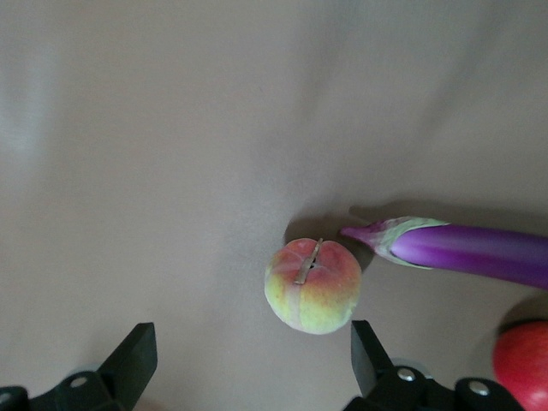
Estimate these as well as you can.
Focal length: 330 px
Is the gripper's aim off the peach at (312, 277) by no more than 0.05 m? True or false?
true

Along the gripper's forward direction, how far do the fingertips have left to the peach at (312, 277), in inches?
~2.8 in

